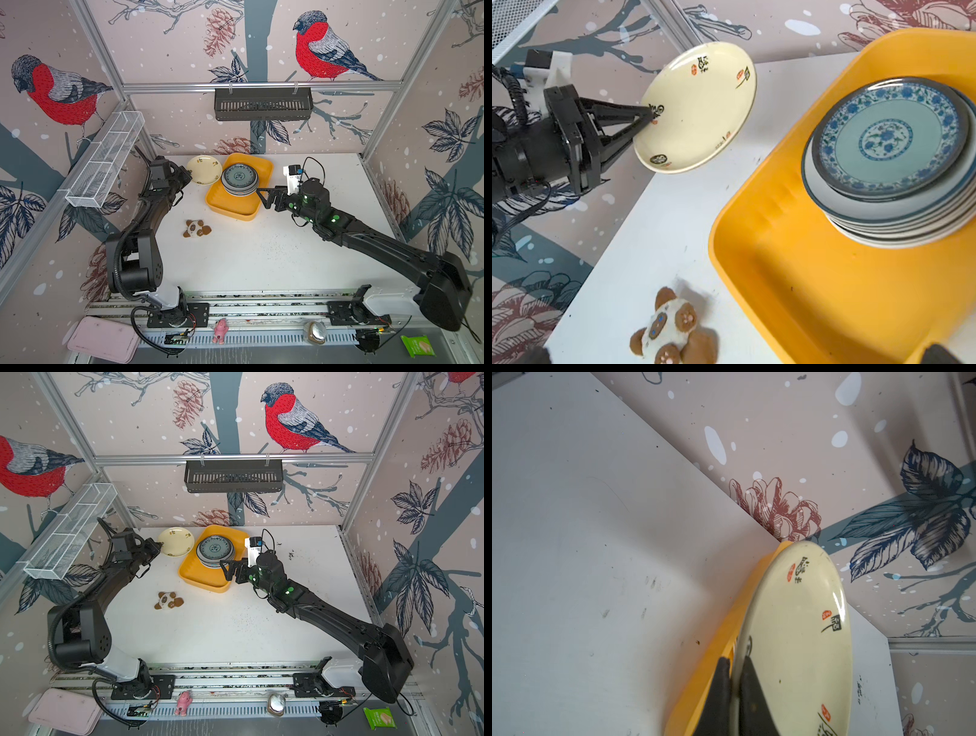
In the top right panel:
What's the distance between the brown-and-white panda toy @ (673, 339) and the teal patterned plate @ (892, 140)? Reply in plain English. Around 31.3 centimetres, point to point.
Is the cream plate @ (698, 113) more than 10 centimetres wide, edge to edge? yep
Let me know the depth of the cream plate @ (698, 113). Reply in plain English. Roughly 39.8 centimetres from the viewpoint.
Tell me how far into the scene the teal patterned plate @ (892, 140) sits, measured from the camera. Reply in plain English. About 38.5 centimetres.
